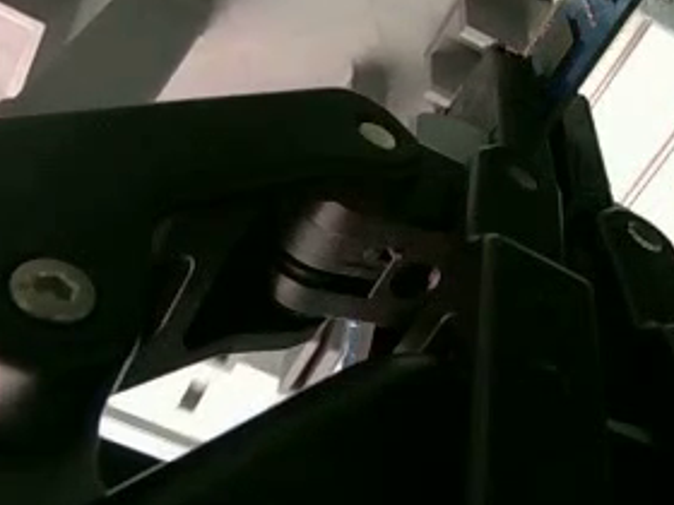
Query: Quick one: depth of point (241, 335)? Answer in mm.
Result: Around 111 millimetres
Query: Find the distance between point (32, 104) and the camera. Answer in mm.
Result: Around 254 millimetres
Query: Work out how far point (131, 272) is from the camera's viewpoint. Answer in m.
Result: Around 0.083 metres
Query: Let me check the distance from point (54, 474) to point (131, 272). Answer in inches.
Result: Around 0.7 inches
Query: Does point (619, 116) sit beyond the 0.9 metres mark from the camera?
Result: No
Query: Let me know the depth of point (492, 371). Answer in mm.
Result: Around 84 millimetres
